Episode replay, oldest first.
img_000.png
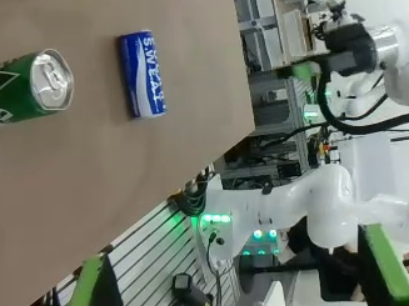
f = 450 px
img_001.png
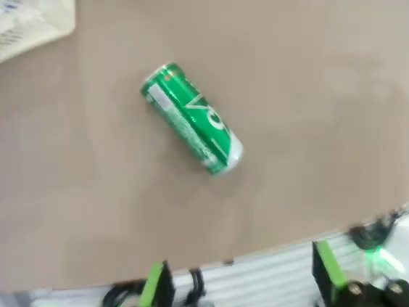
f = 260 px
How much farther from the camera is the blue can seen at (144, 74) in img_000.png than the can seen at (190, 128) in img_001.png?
15.4 inches
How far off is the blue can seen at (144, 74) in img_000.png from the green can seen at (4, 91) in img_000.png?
13.7 inches
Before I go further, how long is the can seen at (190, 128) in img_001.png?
5.4 inches
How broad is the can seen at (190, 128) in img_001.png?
1.9 inches
